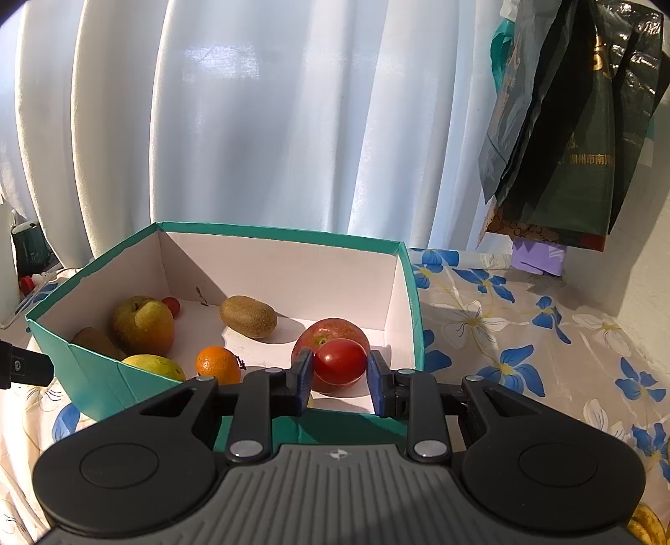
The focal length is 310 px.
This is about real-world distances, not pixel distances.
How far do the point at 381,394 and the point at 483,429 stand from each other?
1.44 inches

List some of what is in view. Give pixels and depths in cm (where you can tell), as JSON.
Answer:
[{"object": "tomato", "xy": [339, 362]}, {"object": "box", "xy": [268, 231], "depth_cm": 30.8}]

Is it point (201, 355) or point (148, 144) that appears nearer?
point (201, 355)

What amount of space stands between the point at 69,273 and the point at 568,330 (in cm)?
80.1

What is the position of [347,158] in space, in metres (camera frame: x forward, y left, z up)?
(0.473, -0.014, 0.198)

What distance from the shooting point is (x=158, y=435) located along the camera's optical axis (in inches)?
2.11

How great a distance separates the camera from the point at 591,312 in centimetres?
38.8

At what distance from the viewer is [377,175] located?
1.583 feet

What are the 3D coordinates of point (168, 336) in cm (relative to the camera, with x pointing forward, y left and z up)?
(26.3, 16.2, -5.2)

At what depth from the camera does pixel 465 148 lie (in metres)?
0.459

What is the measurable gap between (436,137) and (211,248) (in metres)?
0.375

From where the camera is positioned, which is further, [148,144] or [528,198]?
[148,144]

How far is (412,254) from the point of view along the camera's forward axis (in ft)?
1.617

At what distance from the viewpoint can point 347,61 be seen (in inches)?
15.11

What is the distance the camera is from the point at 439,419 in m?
0.067

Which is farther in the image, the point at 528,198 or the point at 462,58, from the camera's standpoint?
the point at 462,58

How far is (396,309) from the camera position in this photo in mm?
282

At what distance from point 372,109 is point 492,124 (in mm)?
183
